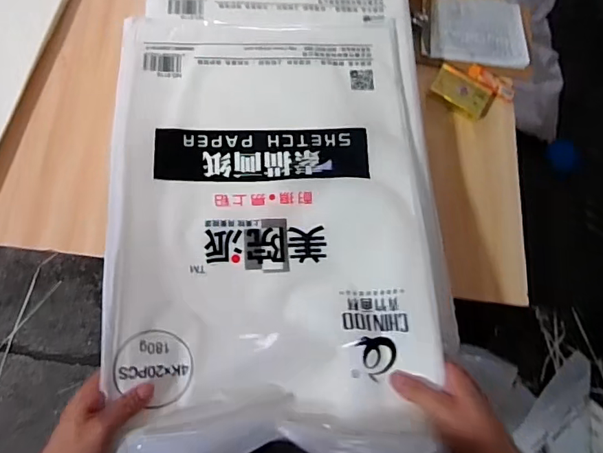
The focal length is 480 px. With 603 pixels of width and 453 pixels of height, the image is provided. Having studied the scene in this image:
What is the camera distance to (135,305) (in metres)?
0.546

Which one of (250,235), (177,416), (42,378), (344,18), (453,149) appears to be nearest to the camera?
(177,416)

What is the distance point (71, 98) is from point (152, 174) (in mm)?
247

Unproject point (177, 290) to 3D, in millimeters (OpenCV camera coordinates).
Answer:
(-149, 73, 578)

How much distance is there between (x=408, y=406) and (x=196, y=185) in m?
0.344

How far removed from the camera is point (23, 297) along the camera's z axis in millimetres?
1400

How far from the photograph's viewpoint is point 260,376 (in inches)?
23.17

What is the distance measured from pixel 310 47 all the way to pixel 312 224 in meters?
0.259

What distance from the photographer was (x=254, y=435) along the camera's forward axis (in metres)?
0.555

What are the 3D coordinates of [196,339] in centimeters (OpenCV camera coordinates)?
(-12.4, 12.7, 57.2)

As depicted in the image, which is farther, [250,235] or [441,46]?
[441,46]

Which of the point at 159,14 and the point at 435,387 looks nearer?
the point at 435,387

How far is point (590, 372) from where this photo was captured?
1646 millimetres

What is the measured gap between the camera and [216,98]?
64.3 cm

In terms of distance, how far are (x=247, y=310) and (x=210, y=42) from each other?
1.231ft

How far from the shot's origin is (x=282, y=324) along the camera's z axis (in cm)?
61.1

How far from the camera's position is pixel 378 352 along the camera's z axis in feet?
1.955

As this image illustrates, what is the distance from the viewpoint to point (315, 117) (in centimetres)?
66.0

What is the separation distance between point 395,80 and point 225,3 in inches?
10.84

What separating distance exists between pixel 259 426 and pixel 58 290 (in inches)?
43.52

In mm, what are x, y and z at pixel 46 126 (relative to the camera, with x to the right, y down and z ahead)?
(-398, -155, 694)

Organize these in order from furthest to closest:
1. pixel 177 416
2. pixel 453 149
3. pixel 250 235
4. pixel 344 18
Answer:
pixel 453 149
pixel 344 18
pixel 250 235
pixel 177 416
